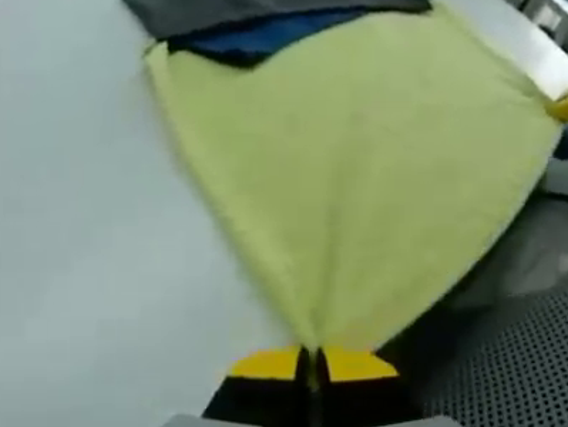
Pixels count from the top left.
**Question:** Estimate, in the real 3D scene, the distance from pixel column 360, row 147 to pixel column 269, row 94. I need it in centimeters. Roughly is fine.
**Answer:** I'd say 7 cm.

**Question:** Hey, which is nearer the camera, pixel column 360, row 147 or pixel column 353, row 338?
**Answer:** Pixel column 353, row 338 is closer to the camera.

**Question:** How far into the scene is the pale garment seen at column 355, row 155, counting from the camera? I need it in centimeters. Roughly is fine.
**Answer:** Around 17 cm.

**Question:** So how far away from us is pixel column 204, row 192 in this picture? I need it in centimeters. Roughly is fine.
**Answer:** Depth: 15 cm.

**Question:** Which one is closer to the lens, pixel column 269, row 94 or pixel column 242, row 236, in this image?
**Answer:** Pretty sure it's pixel column 242, row 236.

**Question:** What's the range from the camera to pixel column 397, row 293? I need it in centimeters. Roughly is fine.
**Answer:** Its depth is about 13 cm.

